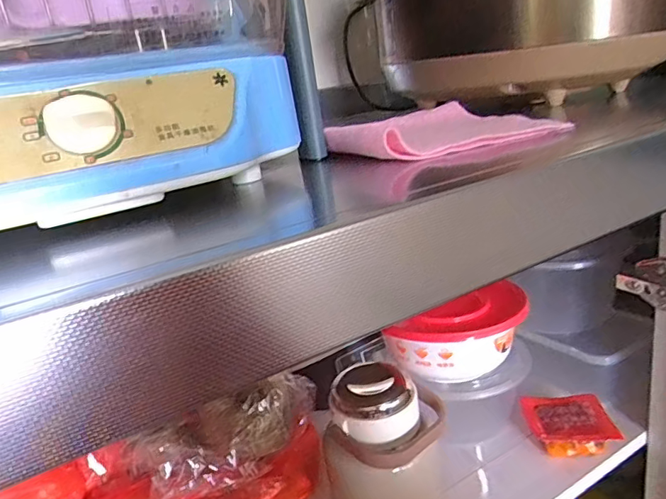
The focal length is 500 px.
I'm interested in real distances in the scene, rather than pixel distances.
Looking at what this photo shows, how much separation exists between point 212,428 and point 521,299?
1.124ft

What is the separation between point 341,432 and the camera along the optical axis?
1.484ft

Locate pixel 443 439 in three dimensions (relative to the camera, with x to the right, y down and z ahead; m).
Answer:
(0.121, 0.208, 0.549)

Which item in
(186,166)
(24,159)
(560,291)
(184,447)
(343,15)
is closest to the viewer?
(24,159)

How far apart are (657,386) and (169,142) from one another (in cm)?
54.3

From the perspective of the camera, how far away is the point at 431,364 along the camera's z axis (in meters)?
0.502

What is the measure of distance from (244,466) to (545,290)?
39.9 cm

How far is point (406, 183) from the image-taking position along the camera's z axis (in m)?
0.310

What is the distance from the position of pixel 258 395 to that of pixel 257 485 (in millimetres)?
83

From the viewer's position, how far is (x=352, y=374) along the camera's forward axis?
1.652ft

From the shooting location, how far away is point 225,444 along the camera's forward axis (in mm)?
467

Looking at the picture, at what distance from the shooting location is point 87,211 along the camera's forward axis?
242mm

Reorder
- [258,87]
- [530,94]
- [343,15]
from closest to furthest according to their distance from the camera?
[258,87] → [530,94] → [343,15]

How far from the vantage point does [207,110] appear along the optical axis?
262 millimetres

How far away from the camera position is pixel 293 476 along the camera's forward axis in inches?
19.82

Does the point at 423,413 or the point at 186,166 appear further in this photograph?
the point at 423,413

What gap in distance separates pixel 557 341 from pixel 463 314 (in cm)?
16.7

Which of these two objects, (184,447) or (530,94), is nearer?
(184,447)

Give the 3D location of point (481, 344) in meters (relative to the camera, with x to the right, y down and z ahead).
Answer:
(0.147, 0.093, 0.495)

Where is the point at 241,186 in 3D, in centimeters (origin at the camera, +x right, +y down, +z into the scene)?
(-5.9, -4.1, 32.6)

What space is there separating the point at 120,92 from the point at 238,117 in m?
0.058

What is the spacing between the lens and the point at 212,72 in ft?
0.885
